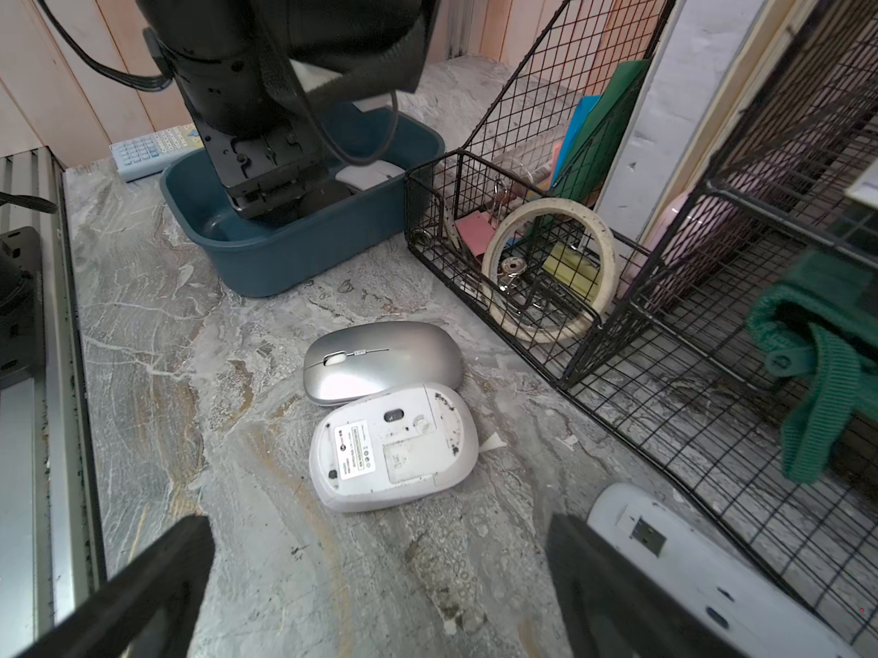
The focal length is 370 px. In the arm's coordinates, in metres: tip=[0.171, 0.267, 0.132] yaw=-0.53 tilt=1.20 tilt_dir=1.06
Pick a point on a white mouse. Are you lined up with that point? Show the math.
White mouse: pixel (394, 446)
Going straight down, the gripper lands at: (396, 608)
Error right in the picture ≈ -0.001 m
Error up in the picture ≈ 0.067 m
Picture right, in the arm's axes = (cos(yaw), sin(yaw)) = (cos(-0.53), sin(-0.53)) = (0.863, -0.506)
Picture up, in the arm's axes = (-sin(yaw), cos(yaw)) = (0.506, 0.863)
Move = error right × picture right + error up × picture up = -0.001 × (0.863, -0.506) + 0.067 × (0.506, 0.863) = (0.033, 0.058) m
Target = tip + move = (0.171, 0.267) + (0.033, 0.058) = (0.204, 0.325) m
Length of the move = √(0.033² + 0.058²) = 0.067 m
Lined up (within 0.02 m)? 0.067 ≥ 0.02, so no
